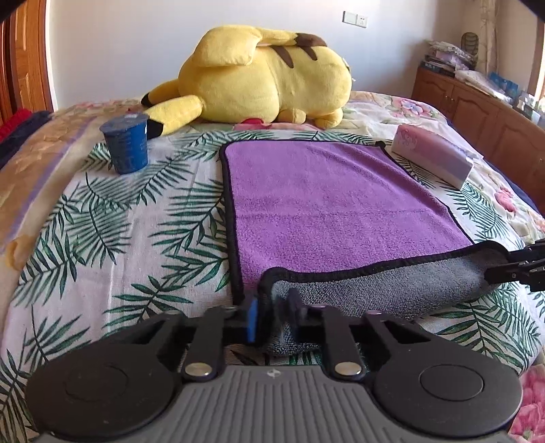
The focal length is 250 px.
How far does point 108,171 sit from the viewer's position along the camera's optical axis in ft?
0.932

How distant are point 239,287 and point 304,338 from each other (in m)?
0.088

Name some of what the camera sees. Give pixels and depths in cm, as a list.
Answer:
- yellow plush toy [266, 78]: 44.0 cm
- blue cup [127, 143]: 25.7 cm
- purple towel [327, 201]: 26.9 cm

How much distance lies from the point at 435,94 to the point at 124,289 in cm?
193.1

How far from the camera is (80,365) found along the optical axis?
0.049m

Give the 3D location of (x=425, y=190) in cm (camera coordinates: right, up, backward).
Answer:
(20.9, 6.4, -30.5)

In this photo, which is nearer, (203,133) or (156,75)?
(203,133)

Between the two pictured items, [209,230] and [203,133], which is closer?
[209,230]

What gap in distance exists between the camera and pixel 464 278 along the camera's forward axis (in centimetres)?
18.9

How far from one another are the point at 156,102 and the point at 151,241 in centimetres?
51.8

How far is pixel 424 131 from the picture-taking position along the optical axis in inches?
14.85

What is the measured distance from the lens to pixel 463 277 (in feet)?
0.624

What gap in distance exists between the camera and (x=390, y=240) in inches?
9.25

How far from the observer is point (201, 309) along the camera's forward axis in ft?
0.529

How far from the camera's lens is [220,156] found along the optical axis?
32.4 cm

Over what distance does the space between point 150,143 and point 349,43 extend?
153.8 centimetres

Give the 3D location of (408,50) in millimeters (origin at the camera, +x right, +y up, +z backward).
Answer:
(944, 1318, -1249)

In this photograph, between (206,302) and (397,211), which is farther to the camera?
(397,211)
